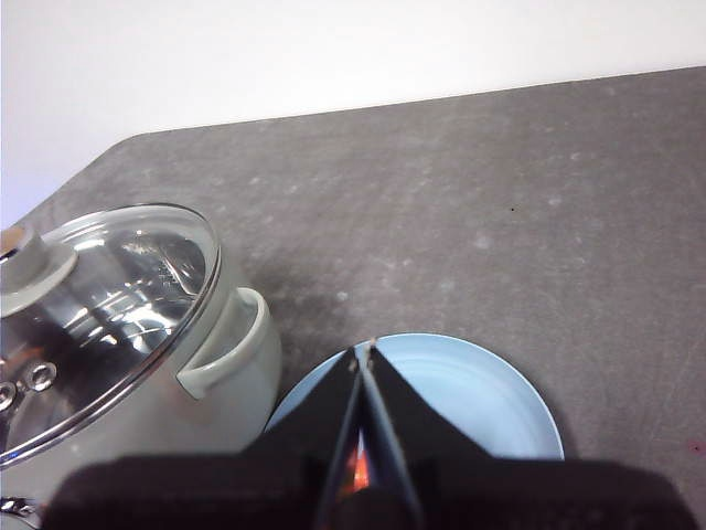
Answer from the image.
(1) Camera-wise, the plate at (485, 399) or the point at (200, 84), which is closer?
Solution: The plate at (485, 399)
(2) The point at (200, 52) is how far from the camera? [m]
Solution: About 0.836 m
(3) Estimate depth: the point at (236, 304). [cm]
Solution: About 32.9 cm
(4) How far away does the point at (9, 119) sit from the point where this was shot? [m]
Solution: About 1.077 m
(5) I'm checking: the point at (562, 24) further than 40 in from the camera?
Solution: Nope
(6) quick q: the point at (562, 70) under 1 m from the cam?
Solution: Yep
